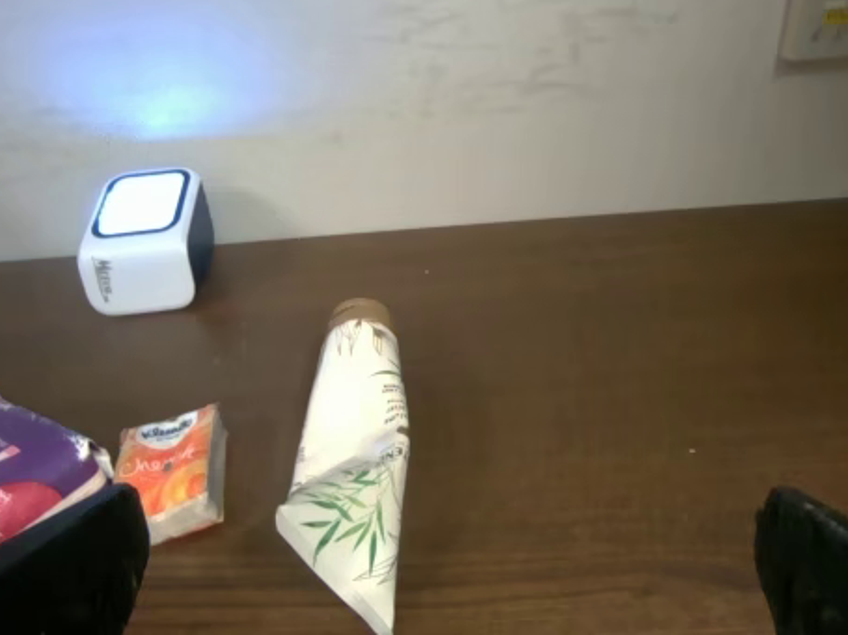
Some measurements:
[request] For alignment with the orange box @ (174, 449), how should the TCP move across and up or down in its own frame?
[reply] 0.147 metres left and 0.139 metres down.
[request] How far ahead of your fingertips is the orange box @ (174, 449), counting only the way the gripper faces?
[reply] 0.189 metres.
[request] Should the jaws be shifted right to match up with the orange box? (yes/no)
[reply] No.
